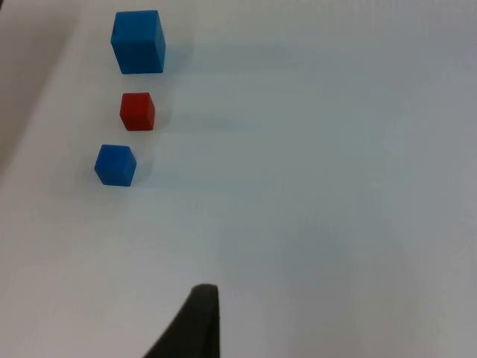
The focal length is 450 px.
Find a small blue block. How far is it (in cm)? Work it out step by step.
Pixel: (115, 167)
Endpoints: (95, 164), (136, 166)
Span in the image = √((136 - 95)² + (166 - 164)²) = 41 px
Physical span ≈ 4.2 cm
Depth = focal length · physical span / span in the image = 450 · 4.2 / 41 = 46.1 cm
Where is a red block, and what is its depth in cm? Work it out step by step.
Pixel: (138, 111)
Endpoints: (137, 93), (137, 130)
Span in the image = 130 - 93 = 37 px
Physical span ≈ 3.9 cm
Depth = focal length · physical span / span in the image = 450 · 3.9 / 37 = 47.4 cm
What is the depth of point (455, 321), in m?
0.375
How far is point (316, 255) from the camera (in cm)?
41.2
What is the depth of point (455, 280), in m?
0.394
